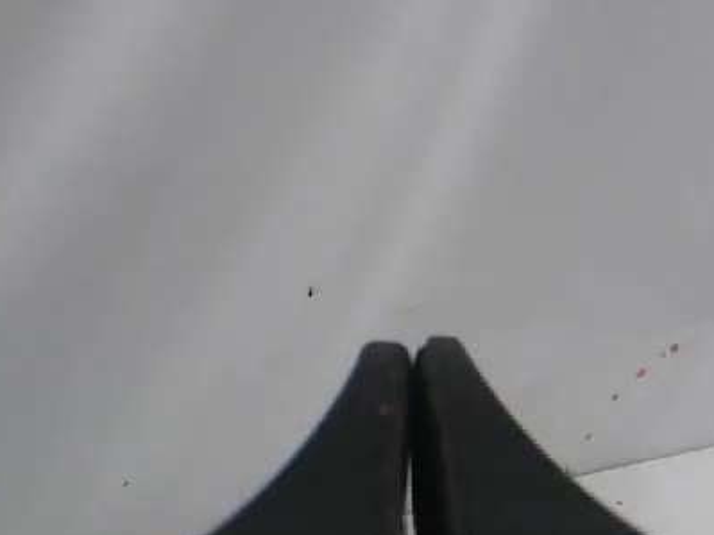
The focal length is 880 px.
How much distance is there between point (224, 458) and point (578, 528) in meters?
0.50

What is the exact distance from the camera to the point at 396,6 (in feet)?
1.43

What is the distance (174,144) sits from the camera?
44.6 centimetres

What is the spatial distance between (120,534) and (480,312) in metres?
0.26

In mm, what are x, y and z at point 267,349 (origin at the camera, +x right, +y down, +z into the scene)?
(-52, 48, 523)

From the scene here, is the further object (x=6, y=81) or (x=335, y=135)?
(x=335, y=135)

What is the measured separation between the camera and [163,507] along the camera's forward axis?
1.845 ft

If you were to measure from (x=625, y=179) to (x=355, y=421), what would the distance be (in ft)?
1.50

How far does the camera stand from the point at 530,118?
0.49 meters

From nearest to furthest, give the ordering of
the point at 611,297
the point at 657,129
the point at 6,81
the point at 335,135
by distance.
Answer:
the point at 6,81, the point at 335,135, the point at 657,129, the point at 611,297

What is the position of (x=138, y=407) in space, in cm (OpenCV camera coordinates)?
(-12.5, 7.9, 52.2)

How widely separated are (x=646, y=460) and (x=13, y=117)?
1.618ft

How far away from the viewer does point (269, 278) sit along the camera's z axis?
49.9 centimetres

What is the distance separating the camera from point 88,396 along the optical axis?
51.2cm

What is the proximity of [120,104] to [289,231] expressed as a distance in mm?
112

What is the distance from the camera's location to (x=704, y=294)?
0.58 metres

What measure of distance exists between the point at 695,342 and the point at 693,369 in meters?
0.02

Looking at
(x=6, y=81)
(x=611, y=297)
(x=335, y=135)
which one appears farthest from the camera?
(x=611, y=297)

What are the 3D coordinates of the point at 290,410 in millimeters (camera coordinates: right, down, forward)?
(-40, 87, 548)

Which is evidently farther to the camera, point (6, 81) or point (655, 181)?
point (655, 181)

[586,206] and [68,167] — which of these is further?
[586,206]

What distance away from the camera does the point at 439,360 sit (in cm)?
11.4

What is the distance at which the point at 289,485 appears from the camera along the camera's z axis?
8.5 cm
